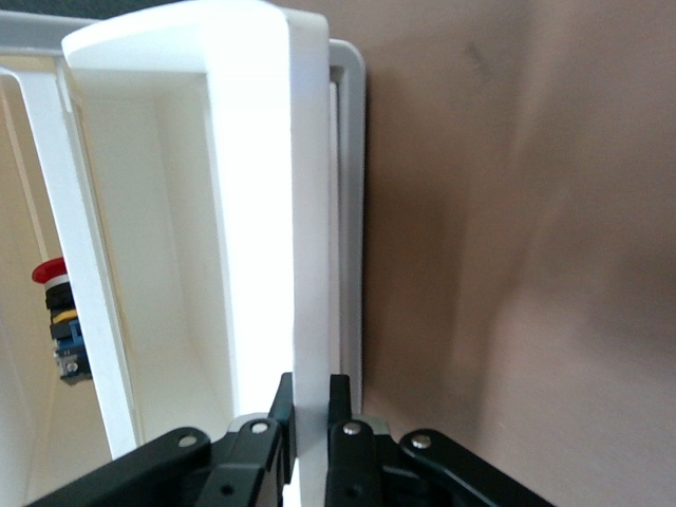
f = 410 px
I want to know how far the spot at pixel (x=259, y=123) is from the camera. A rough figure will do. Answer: 17 cm.
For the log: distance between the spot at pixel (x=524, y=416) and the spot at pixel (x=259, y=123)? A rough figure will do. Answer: 16 cm.
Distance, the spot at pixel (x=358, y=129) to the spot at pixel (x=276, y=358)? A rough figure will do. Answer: 14 cm.
